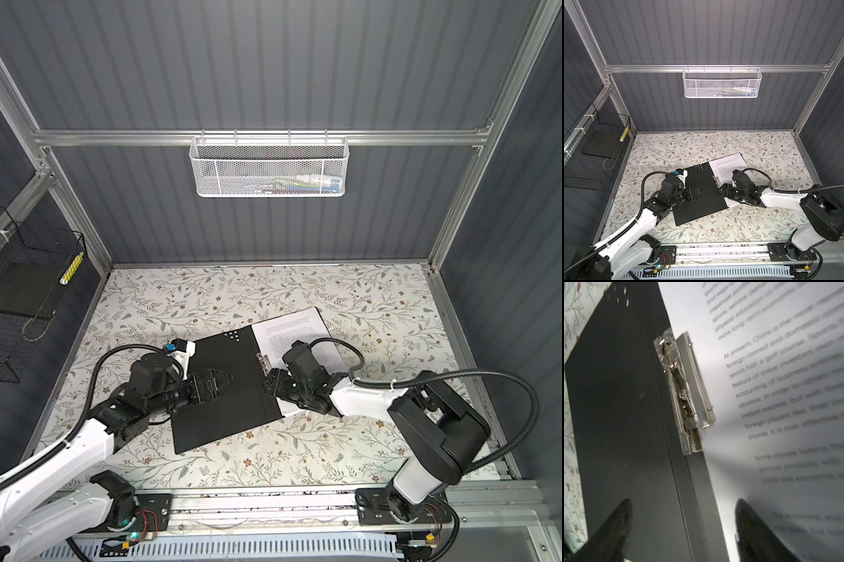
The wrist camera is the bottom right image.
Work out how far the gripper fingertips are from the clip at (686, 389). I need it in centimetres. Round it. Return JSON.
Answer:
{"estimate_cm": 8}
